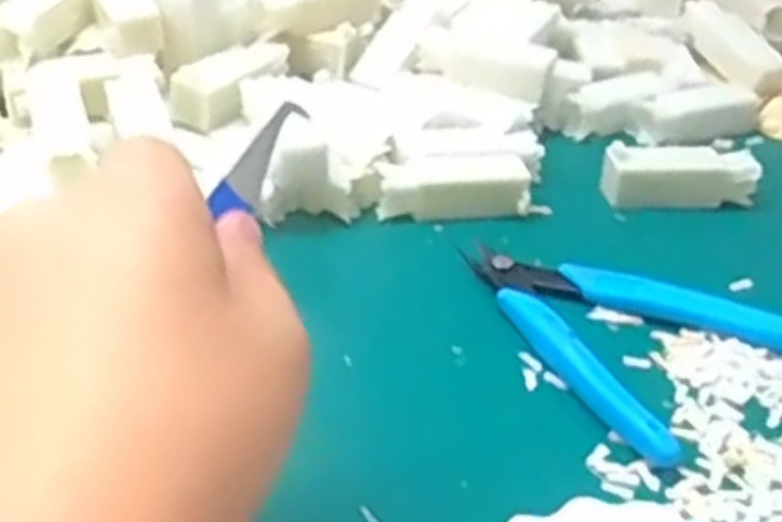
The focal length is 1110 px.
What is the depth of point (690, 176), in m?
0.460
